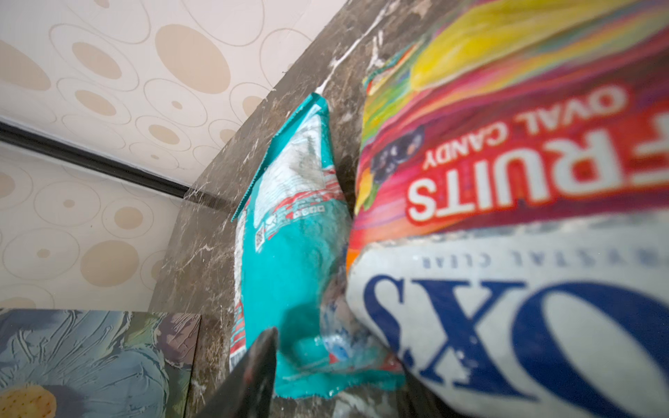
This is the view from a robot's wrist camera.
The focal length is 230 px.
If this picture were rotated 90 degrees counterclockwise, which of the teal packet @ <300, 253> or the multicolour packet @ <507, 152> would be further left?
the multicolour packet
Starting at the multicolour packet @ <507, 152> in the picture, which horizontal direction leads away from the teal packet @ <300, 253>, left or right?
right
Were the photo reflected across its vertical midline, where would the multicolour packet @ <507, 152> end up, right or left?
left
